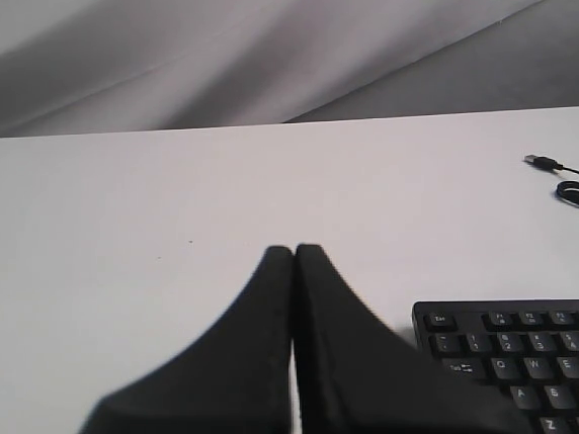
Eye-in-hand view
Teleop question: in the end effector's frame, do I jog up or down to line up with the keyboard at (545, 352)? down
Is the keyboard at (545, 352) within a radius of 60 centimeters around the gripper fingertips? yes
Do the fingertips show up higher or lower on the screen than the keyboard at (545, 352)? higher
